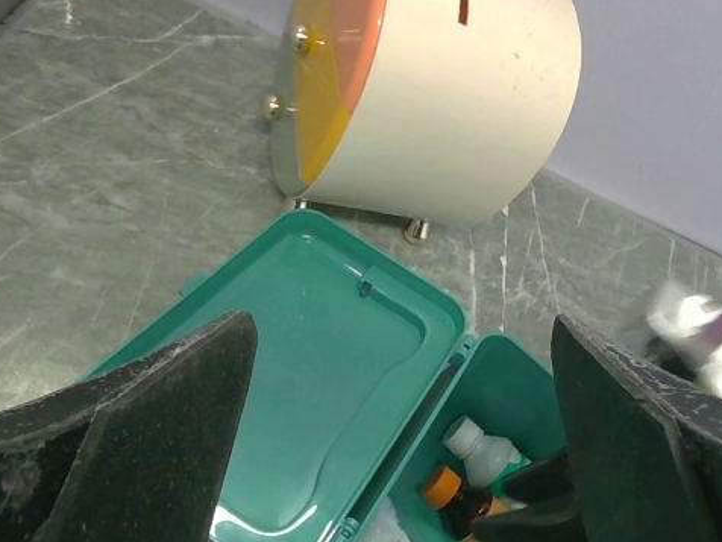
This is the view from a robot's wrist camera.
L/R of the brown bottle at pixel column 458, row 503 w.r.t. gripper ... Right
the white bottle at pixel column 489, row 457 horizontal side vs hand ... Right
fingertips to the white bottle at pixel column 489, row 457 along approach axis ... 9.5 cm
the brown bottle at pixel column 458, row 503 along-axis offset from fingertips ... 6.0 cm
